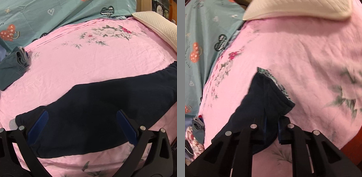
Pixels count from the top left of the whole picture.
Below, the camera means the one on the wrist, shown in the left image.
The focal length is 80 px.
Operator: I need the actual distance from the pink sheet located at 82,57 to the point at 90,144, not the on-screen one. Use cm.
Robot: 29.8
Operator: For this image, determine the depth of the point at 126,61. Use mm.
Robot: 280
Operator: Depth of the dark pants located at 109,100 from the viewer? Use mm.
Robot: 197
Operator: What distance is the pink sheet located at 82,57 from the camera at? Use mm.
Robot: 317
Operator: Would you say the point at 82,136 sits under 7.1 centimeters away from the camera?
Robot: Nope
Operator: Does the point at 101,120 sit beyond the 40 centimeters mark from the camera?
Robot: Nope
